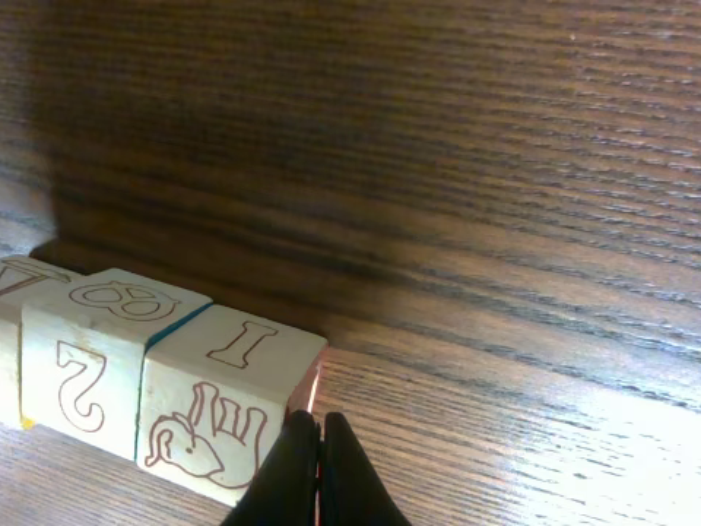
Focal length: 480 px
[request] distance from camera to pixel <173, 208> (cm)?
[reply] 11.4 cm
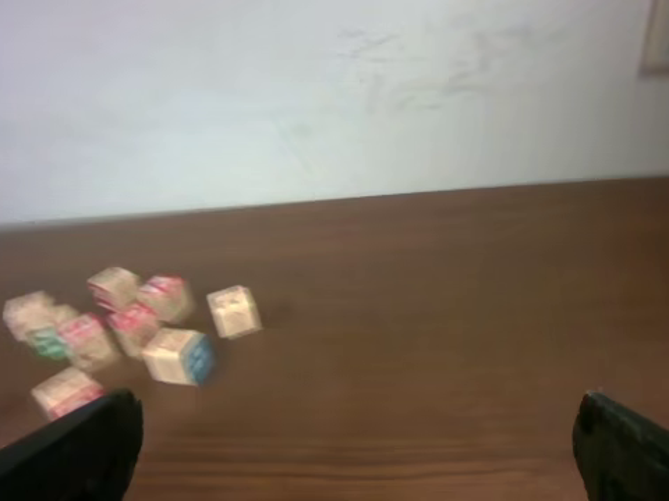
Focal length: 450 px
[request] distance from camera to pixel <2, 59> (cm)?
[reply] 58.7 cm
